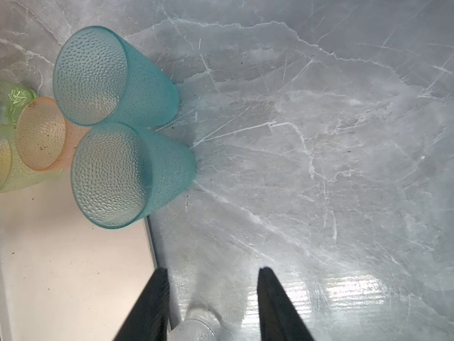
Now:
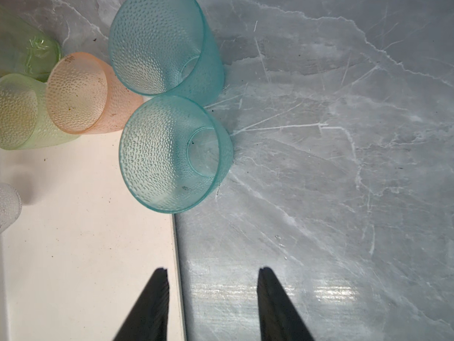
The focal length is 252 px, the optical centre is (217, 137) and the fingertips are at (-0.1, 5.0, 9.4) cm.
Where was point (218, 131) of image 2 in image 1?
[149, 148]
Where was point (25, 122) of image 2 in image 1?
[2, 167]
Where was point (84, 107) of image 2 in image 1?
[55, 145]
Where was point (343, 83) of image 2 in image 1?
[284, 81]
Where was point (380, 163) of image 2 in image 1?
[329, 150]
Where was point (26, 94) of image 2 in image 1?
[1, 142]
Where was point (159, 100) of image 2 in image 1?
[100, 128]
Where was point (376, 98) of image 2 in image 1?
[316, 90]
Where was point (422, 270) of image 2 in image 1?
[385, 247]
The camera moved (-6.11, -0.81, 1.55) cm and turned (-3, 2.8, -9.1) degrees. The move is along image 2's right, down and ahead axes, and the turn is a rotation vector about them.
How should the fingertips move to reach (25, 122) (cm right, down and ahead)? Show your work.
In image 1: (2, 167)
Lens distortion: small
Without the rotation = (2, 167) rotated by (3, -2.8, 9.1) degrees = (-21, 118)
Disparity in x = -21 - 25 = -46 px
Pixels from centre = -21 - 217 = -238 px
Depth = (focal length * move right - pixels from centre * move ahead) / disparity = (252 * (-6.11) - (-238) * 1.55) / (-46) = (-1539.72 - (-368.9)) / (-46) = -1170.82 / (-46) = 25.5 cm
Right of the camera = (x - centre x) * depth / focal length = (25 - 217) * 25.5 / 252 = -19.4 cm
Down from the camera = (y - centre y) * depth / focal length = (122 - 137) * 25.5 / 252 = -1.5 cm
Offset = (right, down, depth) - fingertips = (-19.4, -1.5, 25.5) - (-0.1, 5.0, 9.4) = (-19.3, -6.5, 16.1) cm
Between the fingers? no
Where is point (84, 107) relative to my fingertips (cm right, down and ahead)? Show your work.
In image 1: (55, 145)
Lens distortion: small
Without the rotation = (55, 145) rotated by (3, -2.8, 9.1) degrees = (39, 104)
Disparity in x = 39 - 84 = -45 px
Pixels from centre = 39 - 217 = -178 px
Depth = (focal length * move right - pixels from centre * move ahead) / disparity = (252 * (-6.11) - (-178) * 1.55) / (-45) = (-1539.72 - (-275.9)) / (-45) = -1263.82 / (-45) = 28.1 cm
Right of the camera ≈ -14.9 cm
Down from the camera ≈ -3.0 cm
Offset = (right, down, depth) - fingertips = (-14.9, -3.0, 28.1) - (-0.1, 5.0, 9.4) = (-14.8, -8.0, 18.7) cm
Between the fingers? no
